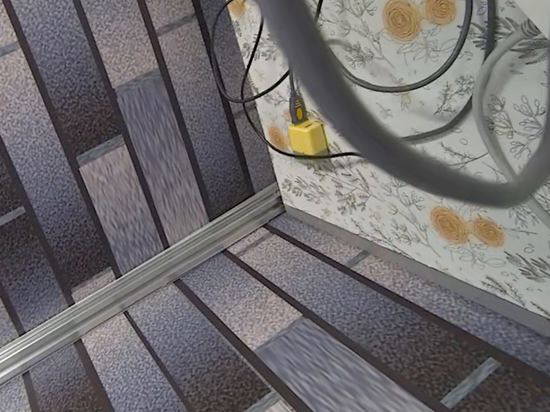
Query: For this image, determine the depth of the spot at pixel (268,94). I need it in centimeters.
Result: About 71.5 cm
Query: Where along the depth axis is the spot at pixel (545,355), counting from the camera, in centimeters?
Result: About 56.9 cm
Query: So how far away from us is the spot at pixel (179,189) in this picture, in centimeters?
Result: About 79.7 cm
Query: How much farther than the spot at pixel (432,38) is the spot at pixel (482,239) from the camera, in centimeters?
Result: About 7.9 cm
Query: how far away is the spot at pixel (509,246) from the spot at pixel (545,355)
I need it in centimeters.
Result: About 10.9 cm
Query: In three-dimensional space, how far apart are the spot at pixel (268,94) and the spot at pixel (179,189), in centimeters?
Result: About 20.6 cm
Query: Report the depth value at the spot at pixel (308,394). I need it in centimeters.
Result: About 58.5 cm
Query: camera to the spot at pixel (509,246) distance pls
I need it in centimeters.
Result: About 53.0 cm
